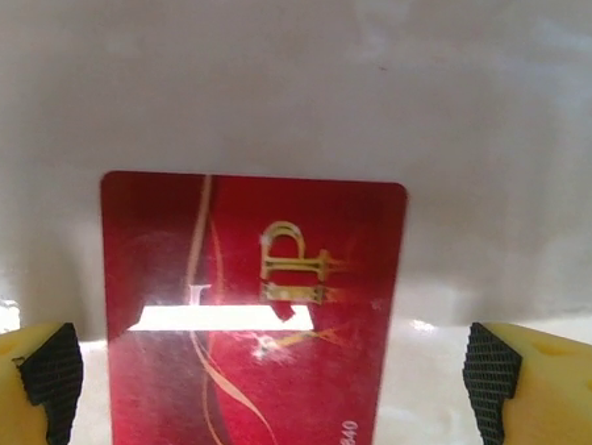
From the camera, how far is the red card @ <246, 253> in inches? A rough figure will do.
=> 4 inches from the camera.
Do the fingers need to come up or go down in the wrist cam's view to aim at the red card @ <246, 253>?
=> Up, in its own frame.
